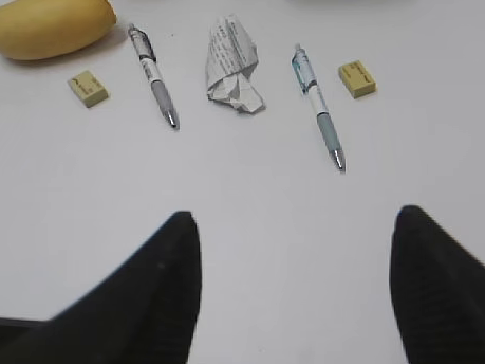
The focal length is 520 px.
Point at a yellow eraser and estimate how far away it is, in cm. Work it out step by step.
Position in the image: (355, 74)
Edges: (346, 86), (368, 72)
Apparent size = sqrt((368 - 346)**2 + (86 - 72)**2) = 26 px
Actual size ~ 2.4 cm
Distance = focal length * actual size / apparent size = 520 * 2.4 / 26 = 48.0 cm
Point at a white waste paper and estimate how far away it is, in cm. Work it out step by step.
Position in the image: (232, 55)
Edges: (224, 17), (236, 109)
Apparent size = sqrt((236 - 224)**2 + (109 - 17)**2) = 93 px
Actual size ~ 8.4 cm
Distance = focal length * actual size / apparent size = 520 * 8.4 / 93 = 47.0 cm
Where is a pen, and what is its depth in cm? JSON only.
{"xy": [301, 64], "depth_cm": 46.7}
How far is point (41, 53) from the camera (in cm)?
47.8
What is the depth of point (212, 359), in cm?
32.2
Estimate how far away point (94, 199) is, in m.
0.398
